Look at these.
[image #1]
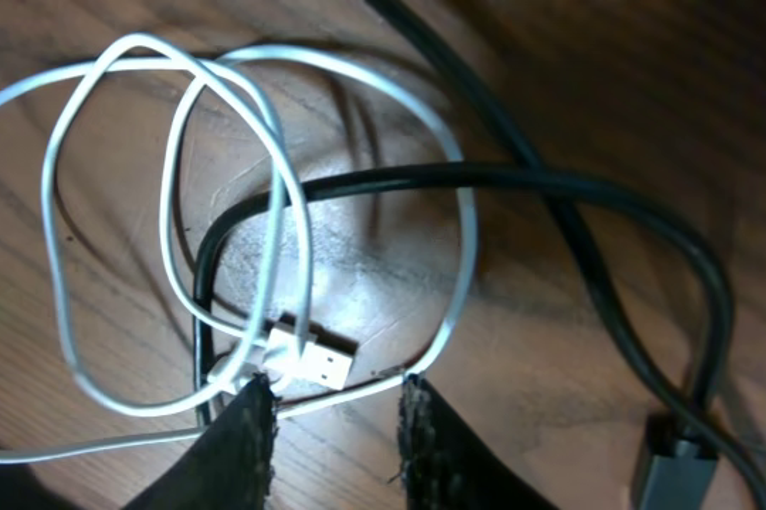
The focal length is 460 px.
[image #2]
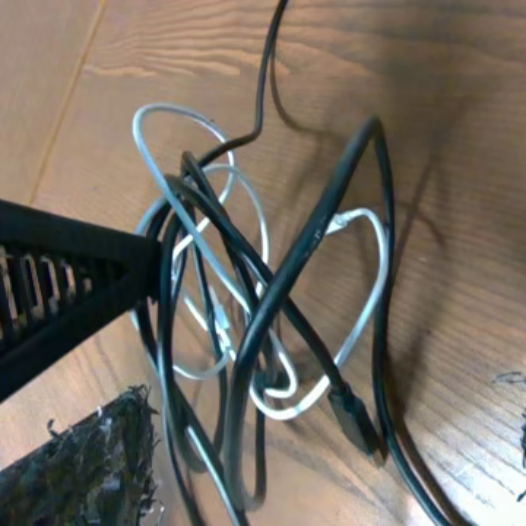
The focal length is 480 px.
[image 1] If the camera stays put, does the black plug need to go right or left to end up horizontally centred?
left
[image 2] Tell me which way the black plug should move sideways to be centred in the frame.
left
